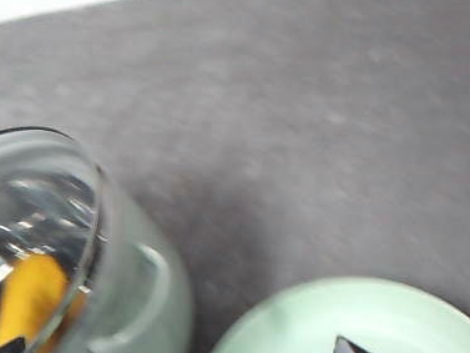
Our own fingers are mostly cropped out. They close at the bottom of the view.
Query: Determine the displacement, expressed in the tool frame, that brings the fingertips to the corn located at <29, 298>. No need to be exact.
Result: The gripper should go 12 centimeters left, 12 centimeters down and 27 centimeters forward.
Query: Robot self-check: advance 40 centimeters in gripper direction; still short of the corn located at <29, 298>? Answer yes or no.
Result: No.
